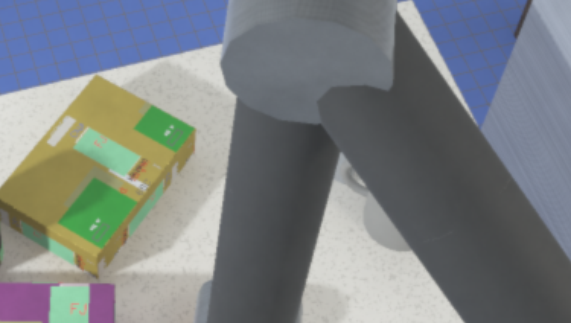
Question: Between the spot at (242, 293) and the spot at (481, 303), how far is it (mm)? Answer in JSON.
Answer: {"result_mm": 248}

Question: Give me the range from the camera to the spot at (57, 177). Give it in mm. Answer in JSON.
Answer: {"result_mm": 1336}

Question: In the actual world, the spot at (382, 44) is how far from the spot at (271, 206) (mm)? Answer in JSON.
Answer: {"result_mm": 192}

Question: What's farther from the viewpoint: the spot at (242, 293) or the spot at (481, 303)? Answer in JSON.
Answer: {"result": "spot at (242, 293)"}

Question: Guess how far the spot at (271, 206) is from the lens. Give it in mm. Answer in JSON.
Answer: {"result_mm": 832}

